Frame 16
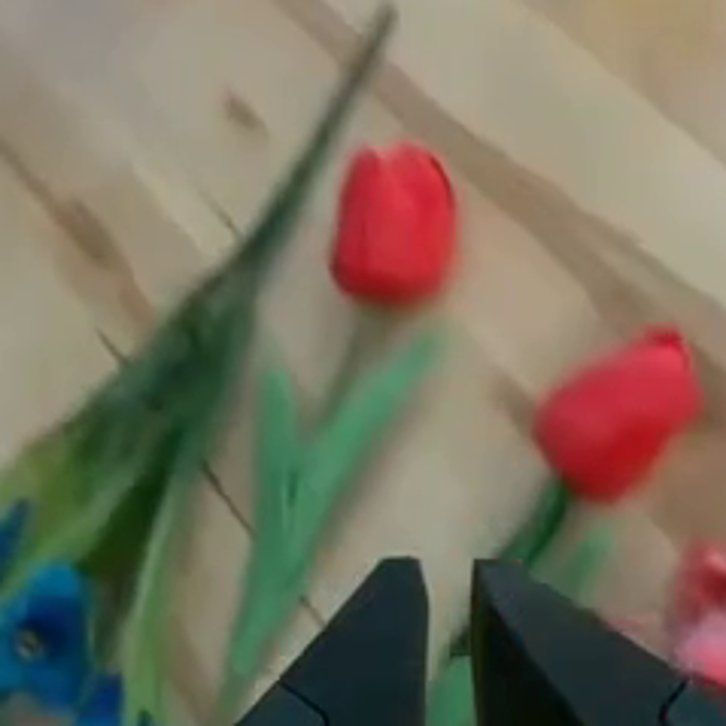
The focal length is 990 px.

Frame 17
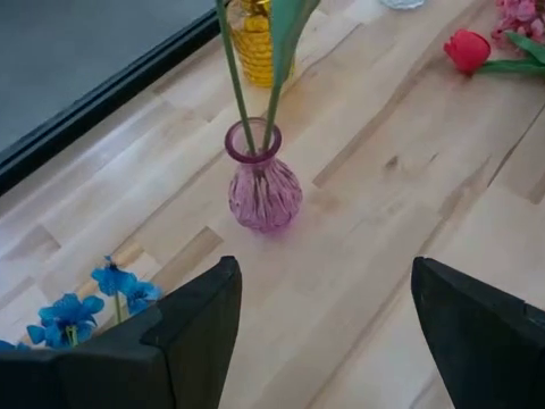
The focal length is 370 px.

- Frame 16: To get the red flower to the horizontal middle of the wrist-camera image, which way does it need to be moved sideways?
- left
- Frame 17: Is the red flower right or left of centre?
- right
